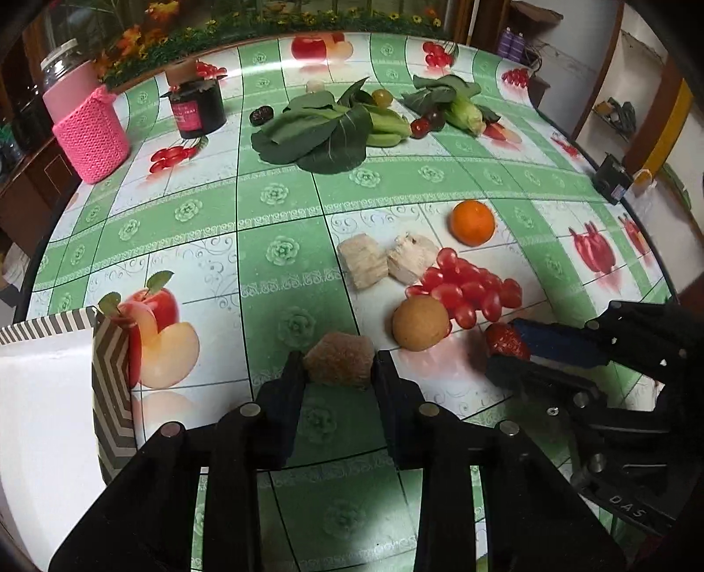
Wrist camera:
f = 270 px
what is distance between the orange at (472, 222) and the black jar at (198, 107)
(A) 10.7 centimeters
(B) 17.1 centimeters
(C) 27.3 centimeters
(C) 27.3 centimeters
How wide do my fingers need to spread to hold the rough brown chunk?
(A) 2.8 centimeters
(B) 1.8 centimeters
(A) 2.8 centimeters
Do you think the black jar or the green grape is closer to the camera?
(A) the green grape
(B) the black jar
(B) the black jar
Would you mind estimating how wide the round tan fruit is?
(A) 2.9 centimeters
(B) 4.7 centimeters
(A) 2.9 centimeters
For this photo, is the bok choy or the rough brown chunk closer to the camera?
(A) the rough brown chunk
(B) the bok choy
(A) the rough brown chunk
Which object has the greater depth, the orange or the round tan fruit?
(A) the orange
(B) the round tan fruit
(A) the orange
